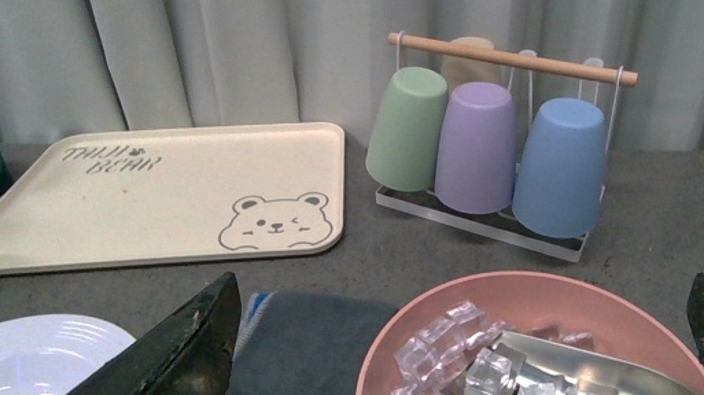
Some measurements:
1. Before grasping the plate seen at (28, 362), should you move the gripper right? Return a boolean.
false
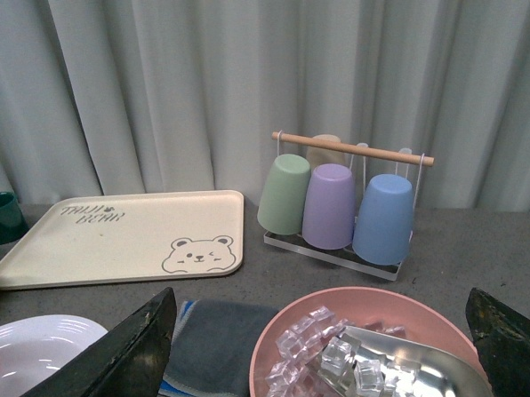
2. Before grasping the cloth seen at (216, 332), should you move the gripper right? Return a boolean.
false
